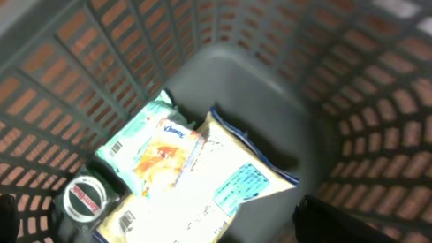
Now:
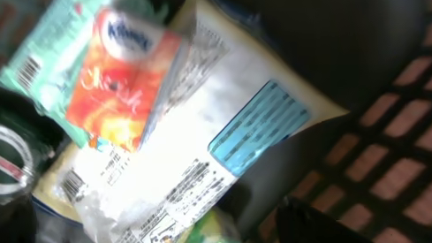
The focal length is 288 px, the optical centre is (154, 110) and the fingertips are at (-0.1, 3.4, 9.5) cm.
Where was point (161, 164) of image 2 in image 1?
[183, 205]
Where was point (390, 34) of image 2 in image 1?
[324, 147]
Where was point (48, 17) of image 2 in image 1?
[131, 122]
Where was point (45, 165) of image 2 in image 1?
[112, 207]
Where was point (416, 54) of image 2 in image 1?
[339, 160]
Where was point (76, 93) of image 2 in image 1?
[142, 159]
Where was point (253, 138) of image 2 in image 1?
[236, 192]
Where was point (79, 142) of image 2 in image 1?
[136, 192]
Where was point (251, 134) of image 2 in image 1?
[235, 190]
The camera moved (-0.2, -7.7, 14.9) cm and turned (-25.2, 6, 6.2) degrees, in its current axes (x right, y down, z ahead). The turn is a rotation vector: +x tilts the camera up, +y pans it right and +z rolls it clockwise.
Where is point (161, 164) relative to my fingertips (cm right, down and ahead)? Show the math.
Match in image 1: (183, 205)
Lens distortion: small
Without the rotation = (183, 205) rotated by (25.2, -6, -6.2) degrees = (155, 73)
Disparity in y = 73 - 164 = -91 px
Pixels from centre = 73 - 110 = -37 px
Depth = (focal length * move down - pixels from centre * move ahead) / disparity = (288 * (-7.7) - (-37) * 14.9) / (-91) = (-2217.6 - (-551.3)) / (-91) = -1666.3 / (-91) = 18.3 cm
Right of the camera = (x - centre x) * depth / focal length = (161 - 154) * 18.3 / 288 = 0.4 cm
Down from the camera = (y - centre y) * depth / focal length = (164 - 110) * 18.3 / 288 = 3.4 cm
Offset = (right, down, depth) - fingertips = (0.4, 3.4, 18.3) - (-0.1, 3.4, 9.5) = (0.5, 0.0, 8.8) cm
Between the fingers? no
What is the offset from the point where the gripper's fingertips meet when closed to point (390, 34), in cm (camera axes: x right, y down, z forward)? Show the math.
Match in image 1: (324, 147)
Lens distortion: small
Without the rotation = (324, 147) rotated by (25.2, -6, -6.2) degrees = (289, 1)
Disparity in x = 289 - 390 = -101 px
Pixels from centre = 289 - 154 = 135 px
Depth = (focal length * move right - pixels from centre * move ahead) / disparity = (288 * (-0.2) - 135 * 14.9) / (-101) = (-57.6 - 2011.5) / (-101) = -2069.1 / (-101) = 20.5 cm
Right of the camera: about 17.1 cm
Down from the camera: about -5.6 cm
Offset = (right, down, depth) - fingertips = (17.1, -5.6, 20.5) - (-0.1, 3.4, 9.5) = (17.2, -9.0, 11.0) cm
Between the fingers? no
